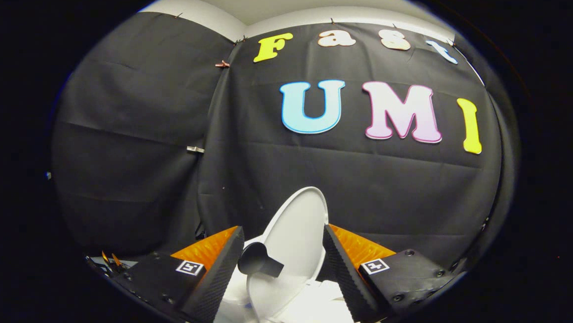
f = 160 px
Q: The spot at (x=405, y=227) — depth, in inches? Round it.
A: I'd say 19 inches.
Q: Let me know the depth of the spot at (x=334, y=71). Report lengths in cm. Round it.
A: It's 71 centimeters away.
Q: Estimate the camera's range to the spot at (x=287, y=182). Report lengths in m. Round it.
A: Approximately 0.74 meters.
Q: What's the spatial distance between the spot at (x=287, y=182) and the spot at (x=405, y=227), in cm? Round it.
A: It's about 59 centimeters.
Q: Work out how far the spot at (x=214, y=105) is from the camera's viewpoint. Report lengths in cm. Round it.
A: 91 centimeters from the camera.
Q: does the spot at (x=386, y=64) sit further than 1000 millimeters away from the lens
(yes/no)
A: No
